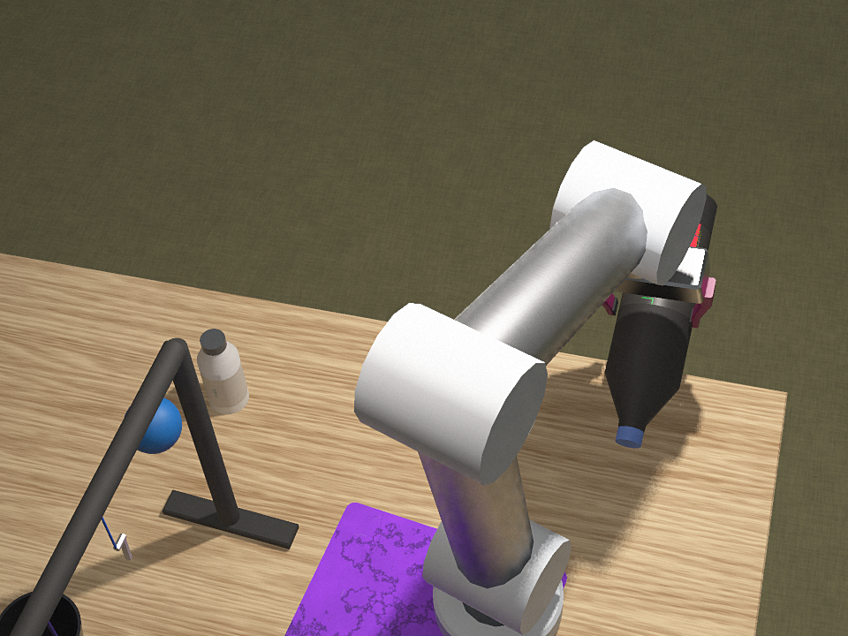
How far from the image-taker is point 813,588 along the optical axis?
7.834 ft

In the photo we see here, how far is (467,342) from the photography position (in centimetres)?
116.7

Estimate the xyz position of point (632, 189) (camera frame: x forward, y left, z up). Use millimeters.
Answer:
(1424, -202, 124)

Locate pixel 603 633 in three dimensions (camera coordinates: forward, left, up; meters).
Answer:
(1.615, -0.197, -0.346)

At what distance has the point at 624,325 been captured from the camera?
1.699 metres

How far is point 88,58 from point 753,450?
1995mm

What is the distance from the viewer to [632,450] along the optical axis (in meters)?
1.752

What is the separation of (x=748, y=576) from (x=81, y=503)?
753mm

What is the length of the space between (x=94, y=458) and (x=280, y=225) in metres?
1.184

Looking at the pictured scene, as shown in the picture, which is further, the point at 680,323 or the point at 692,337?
the point at 692,337

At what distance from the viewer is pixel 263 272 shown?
2839mm

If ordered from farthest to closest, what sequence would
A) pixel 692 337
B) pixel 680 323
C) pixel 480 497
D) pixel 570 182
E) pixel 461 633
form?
pixel 692 337 > pixel 680 323 > pixel 461 633 > pixel 570 182 > pixel 480 497

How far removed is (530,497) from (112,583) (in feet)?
1.610

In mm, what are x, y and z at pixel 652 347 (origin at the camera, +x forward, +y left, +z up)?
(1672, -259, -34)

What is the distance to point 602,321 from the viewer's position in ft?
8.949

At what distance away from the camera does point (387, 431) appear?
1.192m

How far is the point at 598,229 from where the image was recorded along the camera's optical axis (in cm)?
136.2

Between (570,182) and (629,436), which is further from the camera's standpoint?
(629,436)

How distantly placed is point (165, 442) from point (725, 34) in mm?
2097

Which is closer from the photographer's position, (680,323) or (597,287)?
(597,287)

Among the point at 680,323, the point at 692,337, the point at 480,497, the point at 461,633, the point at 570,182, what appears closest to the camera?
the point at 480,497

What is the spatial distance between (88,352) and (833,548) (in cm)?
127.8

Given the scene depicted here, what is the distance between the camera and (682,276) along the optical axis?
1.558 meters
